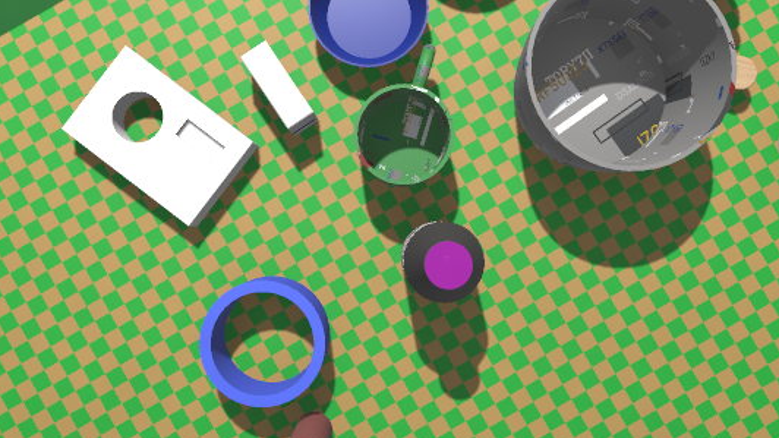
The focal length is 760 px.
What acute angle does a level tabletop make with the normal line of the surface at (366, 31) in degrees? ~90°.
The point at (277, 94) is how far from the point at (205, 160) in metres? ~0.077 m.
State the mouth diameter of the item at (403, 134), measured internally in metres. ~0.066 m.
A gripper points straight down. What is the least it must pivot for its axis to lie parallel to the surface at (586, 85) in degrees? ~90°.
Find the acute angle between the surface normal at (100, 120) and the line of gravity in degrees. ~0°.
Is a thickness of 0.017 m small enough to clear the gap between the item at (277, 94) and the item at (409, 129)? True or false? True.
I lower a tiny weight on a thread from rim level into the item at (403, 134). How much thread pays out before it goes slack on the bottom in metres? ~0.059 m.
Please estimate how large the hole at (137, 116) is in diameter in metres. ~0.040 m.
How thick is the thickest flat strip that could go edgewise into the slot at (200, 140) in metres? ~0.016 m.
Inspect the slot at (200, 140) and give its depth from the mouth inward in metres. ~0.005 m.
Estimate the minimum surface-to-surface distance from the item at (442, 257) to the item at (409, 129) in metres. ~0.030 m.
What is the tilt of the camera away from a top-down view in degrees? ~0°.
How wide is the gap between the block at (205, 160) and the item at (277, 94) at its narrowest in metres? ~0.029 m.
